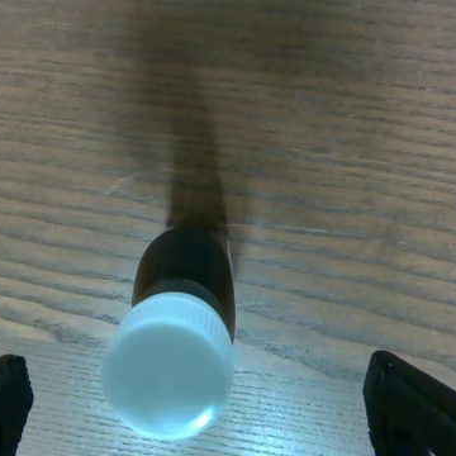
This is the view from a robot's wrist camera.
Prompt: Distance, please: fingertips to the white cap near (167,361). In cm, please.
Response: 0.9

